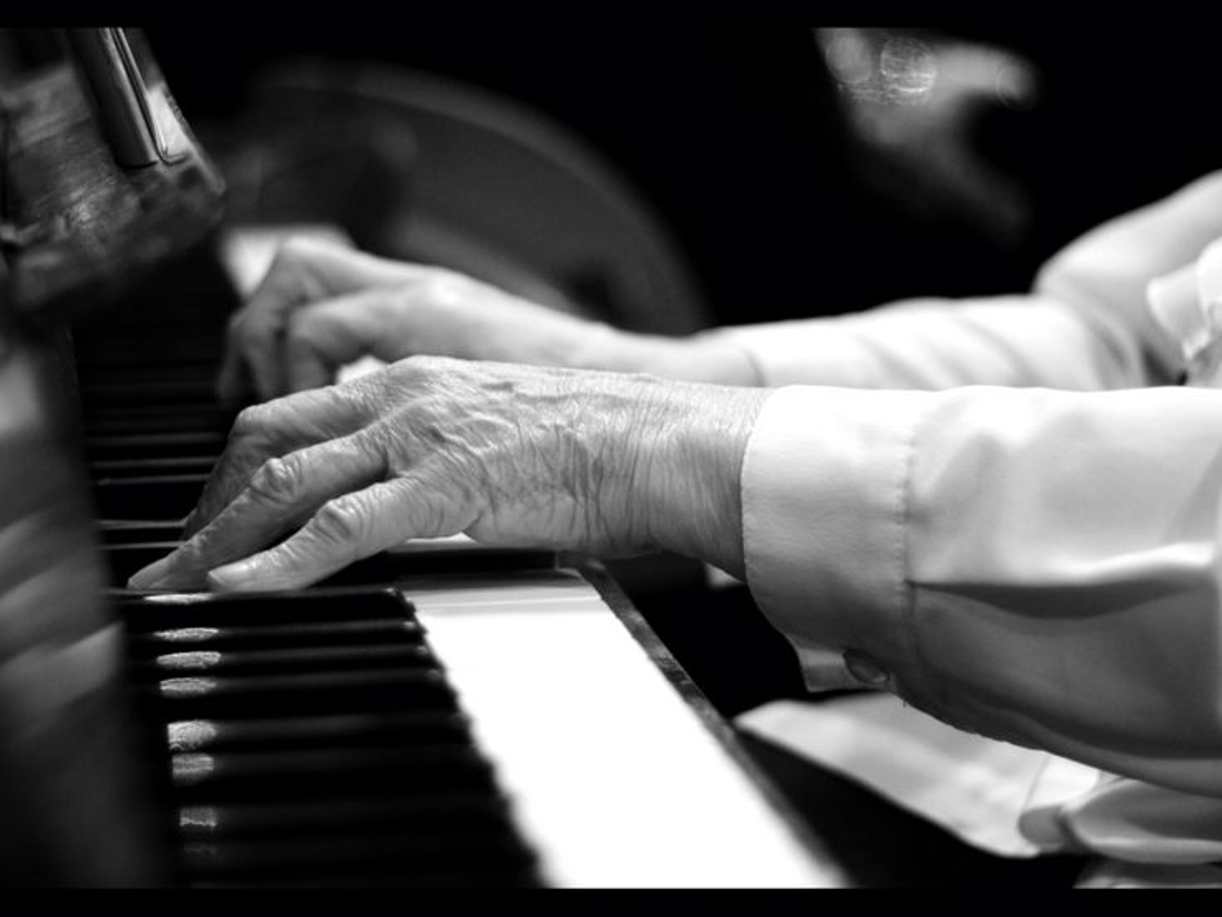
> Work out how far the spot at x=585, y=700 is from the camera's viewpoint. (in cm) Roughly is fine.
approx. 65 cm
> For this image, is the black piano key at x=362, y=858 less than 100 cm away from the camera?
yes
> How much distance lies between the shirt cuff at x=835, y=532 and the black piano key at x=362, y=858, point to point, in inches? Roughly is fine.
approx. 9 in
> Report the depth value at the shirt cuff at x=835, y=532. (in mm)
approx. 727 mm
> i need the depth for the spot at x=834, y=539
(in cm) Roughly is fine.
approx. 73 cm
